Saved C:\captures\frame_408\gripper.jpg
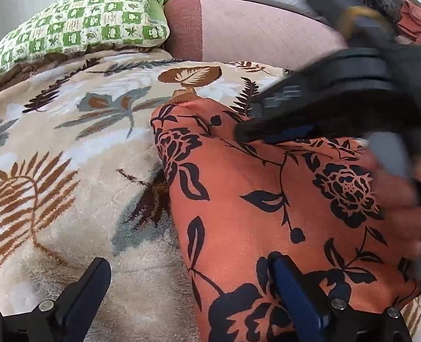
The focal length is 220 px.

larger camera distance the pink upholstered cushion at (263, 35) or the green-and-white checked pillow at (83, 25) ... the pink upholstered cushion
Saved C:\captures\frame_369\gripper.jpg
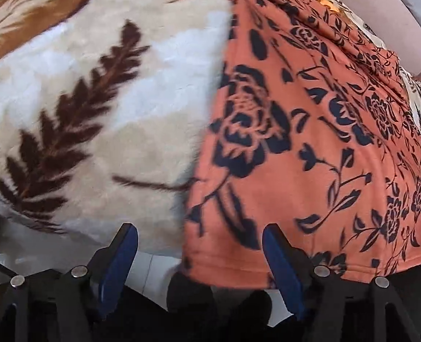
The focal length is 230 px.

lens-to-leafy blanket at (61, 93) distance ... 11.2cm
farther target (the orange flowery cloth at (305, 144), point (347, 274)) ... point (347, 274)
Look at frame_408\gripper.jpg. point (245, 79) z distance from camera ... 44.1cm
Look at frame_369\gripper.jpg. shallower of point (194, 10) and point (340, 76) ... point (194, 10)
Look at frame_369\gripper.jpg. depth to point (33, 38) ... 10.7cm
